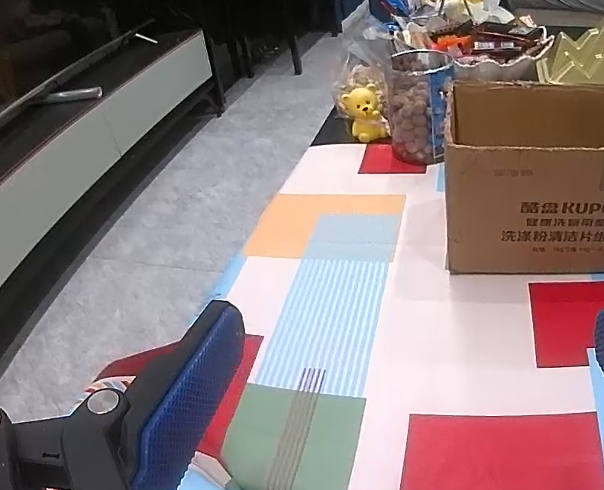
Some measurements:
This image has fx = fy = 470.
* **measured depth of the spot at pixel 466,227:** 41.6 centimetres
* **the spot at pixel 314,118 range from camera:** 179.4 centimetres
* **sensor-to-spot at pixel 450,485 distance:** 30.3 centimetres
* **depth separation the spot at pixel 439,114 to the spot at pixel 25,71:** 72.9 centimetres
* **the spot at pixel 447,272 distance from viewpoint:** 47.0 centimetres
